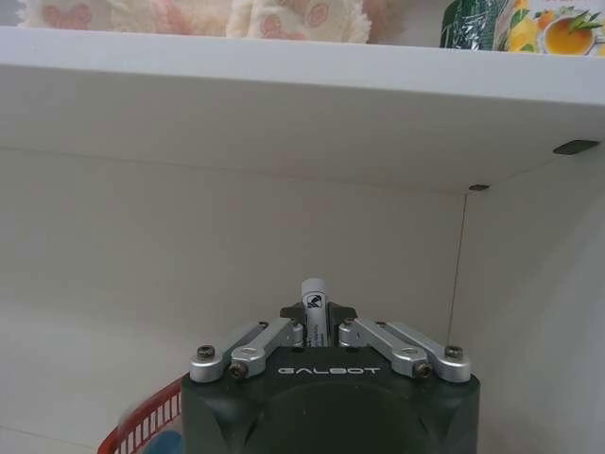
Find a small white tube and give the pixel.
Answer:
(314, 313)

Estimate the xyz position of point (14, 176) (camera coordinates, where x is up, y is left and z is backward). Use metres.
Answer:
(0.062, 0.325, -0.421)

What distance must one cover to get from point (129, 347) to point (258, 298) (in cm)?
15.7

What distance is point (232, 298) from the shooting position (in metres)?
0.39

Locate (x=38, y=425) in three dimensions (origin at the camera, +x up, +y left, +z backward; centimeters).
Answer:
(-22.6, 30.1, -42.7)

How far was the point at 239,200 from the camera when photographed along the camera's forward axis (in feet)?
1.25

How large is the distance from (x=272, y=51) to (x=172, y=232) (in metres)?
0.29

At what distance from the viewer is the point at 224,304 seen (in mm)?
387

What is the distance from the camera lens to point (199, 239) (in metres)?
0.39

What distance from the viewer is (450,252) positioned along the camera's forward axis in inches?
13.84

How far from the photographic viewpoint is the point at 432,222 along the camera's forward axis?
35.3 cm

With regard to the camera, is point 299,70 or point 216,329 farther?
point 216,329

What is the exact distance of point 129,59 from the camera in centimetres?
15.0

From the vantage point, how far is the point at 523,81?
0.422 feet

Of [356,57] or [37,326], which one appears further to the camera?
[37,326]

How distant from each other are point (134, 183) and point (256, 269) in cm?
16.1

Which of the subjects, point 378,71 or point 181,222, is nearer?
point 378,71

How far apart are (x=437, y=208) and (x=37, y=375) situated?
1.568 feet
